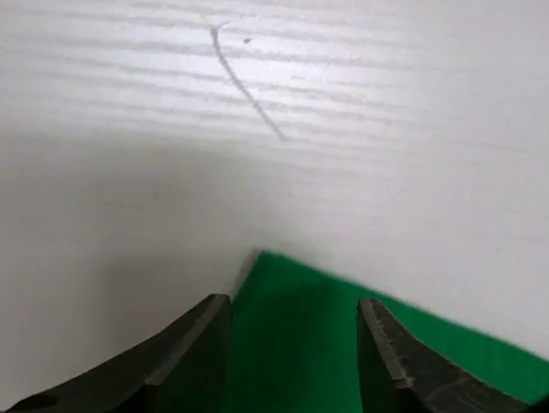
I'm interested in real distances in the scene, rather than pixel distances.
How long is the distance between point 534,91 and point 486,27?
0.029m

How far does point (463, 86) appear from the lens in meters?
0.180

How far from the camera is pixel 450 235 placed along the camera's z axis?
18.4cm

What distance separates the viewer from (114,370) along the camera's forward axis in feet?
0.298

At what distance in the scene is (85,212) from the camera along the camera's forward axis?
0.535 feet

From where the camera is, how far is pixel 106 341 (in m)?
0.168

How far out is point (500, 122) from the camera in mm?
183

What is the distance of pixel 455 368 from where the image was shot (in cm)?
8.8

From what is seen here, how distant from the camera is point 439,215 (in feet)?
0.599

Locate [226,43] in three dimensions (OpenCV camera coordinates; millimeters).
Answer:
(-14, -49, 165)

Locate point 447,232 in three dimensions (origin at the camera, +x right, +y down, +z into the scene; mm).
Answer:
(62, 9, 184)

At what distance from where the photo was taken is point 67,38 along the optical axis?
15.8 centimetres

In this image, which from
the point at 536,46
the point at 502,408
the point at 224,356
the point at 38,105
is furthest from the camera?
the point at 536,46

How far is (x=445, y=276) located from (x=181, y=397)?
0.405 ft

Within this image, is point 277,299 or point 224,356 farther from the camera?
point 277,299

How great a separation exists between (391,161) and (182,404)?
0.115 metres

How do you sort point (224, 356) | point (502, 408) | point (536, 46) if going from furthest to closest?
1. point (536, 46)
2. point (224, 356)
3. point (502, 408)

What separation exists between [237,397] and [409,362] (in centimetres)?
9.9

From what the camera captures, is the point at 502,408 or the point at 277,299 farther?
the point at 277,299

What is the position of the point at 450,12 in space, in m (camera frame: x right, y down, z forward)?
(0.059, -0.064, 0.176)

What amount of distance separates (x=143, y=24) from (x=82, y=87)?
26mm

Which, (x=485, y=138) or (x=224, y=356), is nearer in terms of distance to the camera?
(x=224, y=356)
